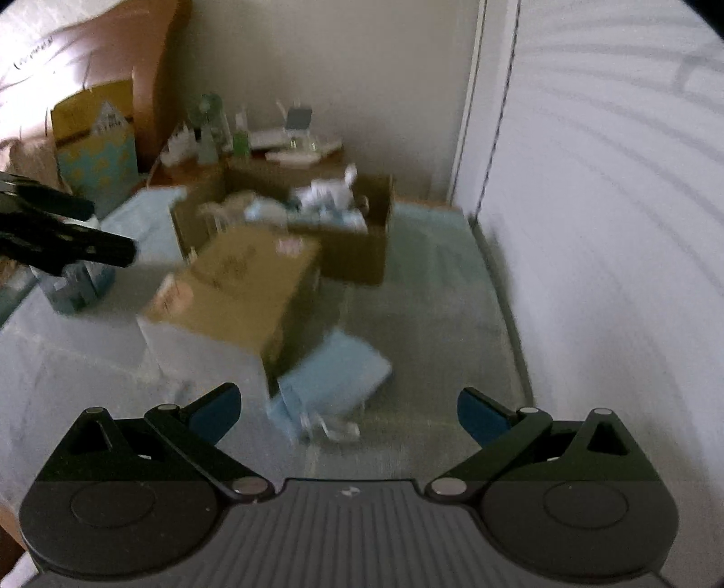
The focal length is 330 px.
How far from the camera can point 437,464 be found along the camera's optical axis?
19.3 centimetres

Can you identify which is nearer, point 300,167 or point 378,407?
point 378,407

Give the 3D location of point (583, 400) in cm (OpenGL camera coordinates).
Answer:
(15.1, -5.8, -17.5)

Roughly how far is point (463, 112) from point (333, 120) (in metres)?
0.378

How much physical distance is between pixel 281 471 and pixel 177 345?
10.4 cm

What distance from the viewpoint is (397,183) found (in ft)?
3.270

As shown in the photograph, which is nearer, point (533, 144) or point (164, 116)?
point (533, 144)

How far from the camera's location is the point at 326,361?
0.682ft

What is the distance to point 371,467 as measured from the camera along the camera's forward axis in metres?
0.192

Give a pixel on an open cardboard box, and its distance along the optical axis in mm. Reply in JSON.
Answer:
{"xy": [362, 262], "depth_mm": 307}

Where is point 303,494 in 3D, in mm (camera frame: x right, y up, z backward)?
(-8, -31, -51)

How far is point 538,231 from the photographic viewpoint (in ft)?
0.914

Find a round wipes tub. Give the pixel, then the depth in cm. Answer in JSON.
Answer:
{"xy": [76, 281], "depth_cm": 26.2}

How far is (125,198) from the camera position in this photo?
67.7cm

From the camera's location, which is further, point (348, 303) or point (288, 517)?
point (348, 303)

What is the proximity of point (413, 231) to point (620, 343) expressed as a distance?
298 mm

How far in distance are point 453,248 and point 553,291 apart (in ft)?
0.540

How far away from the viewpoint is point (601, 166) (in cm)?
17.1

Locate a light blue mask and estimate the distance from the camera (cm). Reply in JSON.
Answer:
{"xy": [330, 380], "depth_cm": 19.9}

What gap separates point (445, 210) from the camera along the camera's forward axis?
18.59 inches

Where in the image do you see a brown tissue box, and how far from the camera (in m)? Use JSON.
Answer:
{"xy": [244, 281], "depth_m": 0.227}
